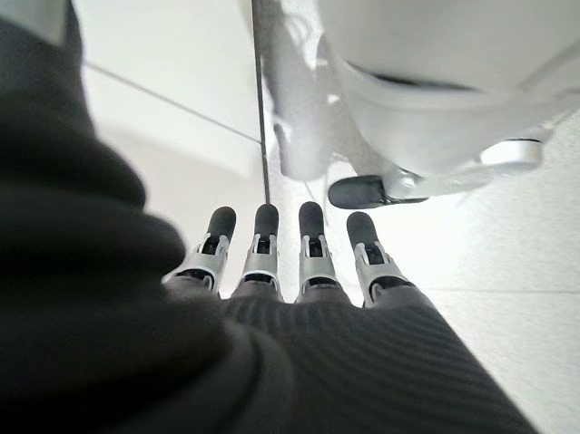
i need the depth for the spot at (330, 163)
The z-distance from the camera to the spot at (330, 163) is 54.8 cm.
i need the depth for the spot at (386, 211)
The z-distance from the camera to the spot at (386, 211) is 52.9 cm.
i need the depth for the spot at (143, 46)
The z-distance from the camera to the spot at (143, 46) is 23.1 cm.
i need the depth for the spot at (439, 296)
The z-distance from the camera to the spot at (439, 296) is 51.5 cm.
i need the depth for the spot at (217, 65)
The z-distance from the camera to the spot at (217, 65) is 35.3 cm.
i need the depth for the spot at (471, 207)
The z-distance from the camera to the spot at (471, 207) is 49.8 cm.
